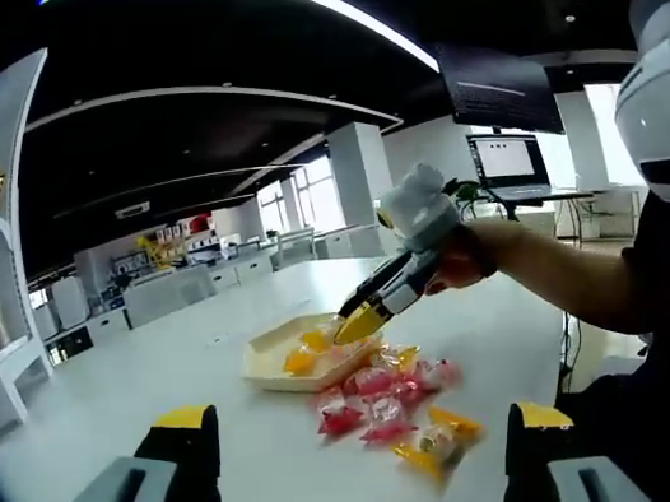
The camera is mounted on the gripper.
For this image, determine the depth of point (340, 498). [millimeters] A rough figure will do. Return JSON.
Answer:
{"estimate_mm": 134}
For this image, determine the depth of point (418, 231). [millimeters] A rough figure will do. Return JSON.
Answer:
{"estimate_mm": 247}
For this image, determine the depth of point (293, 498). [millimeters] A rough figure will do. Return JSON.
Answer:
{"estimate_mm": 138}
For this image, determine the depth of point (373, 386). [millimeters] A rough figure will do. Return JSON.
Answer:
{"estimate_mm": 238}
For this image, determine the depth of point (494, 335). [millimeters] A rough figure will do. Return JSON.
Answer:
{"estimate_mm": 297}
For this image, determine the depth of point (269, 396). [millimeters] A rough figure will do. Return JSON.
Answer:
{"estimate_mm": 292}
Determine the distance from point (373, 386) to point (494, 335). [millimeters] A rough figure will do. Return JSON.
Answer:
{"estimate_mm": 185}
